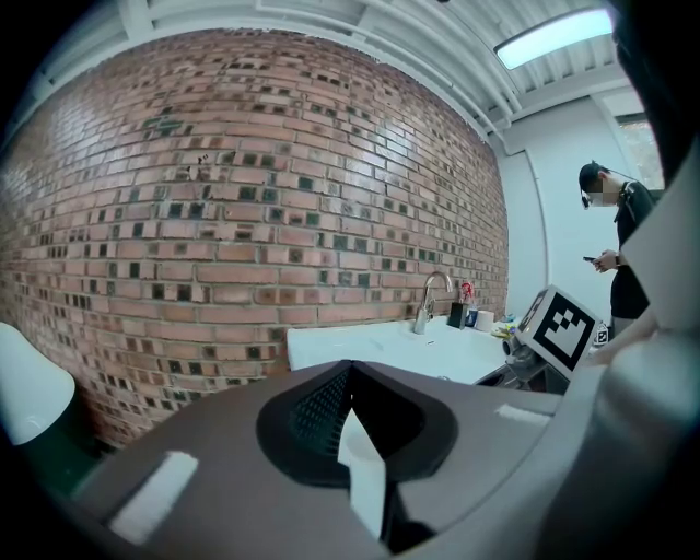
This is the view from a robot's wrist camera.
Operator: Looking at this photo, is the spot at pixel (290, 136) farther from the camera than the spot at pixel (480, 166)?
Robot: No.
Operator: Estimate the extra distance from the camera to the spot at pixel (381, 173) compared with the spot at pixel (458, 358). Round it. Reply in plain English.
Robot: Estimated 0.15 m.
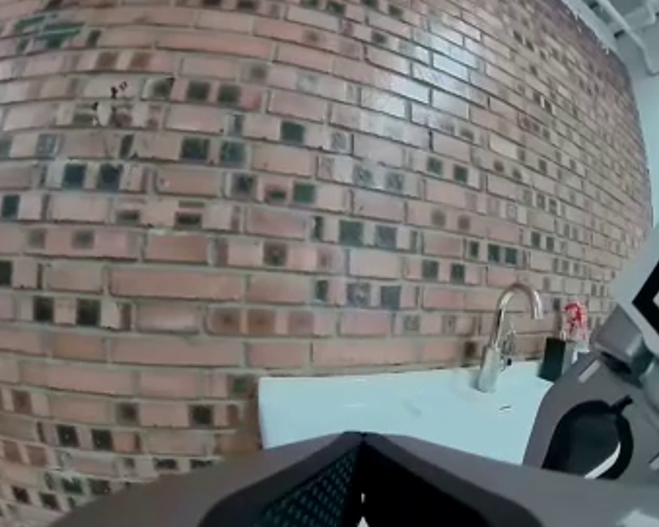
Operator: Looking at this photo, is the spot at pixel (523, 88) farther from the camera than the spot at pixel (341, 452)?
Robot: Yes.
